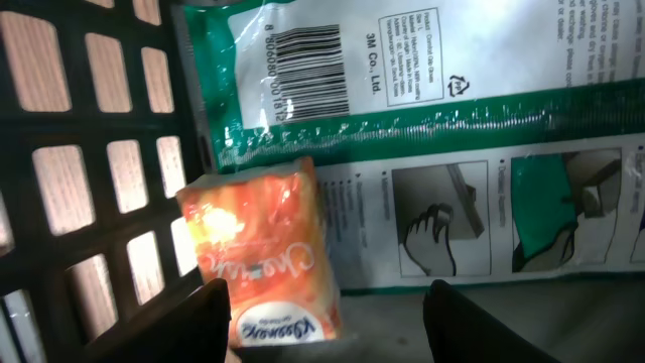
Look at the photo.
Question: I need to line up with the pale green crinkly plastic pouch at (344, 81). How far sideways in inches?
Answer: 0.3 inches to the right

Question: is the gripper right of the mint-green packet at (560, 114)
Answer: Nope

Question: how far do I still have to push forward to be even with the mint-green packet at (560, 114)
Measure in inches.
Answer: Approximately 2.0 inches

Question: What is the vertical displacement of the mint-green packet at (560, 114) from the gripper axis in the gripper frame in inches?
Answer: 1.6 inches up

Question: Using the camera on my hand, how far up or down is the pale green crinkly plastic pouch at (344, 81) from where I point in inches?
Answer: 2.0 inches up

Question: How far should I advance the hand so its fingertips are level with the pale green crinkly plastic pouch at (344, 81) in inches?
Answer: Approximately 2.5 inches

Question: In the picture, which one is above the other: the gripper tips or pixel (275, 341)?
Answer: The gripper tips

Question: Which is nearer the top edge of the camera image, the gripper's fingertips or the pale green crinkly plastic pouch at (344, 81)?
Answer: The pale green crinkly plastic pouch at (344, 81)

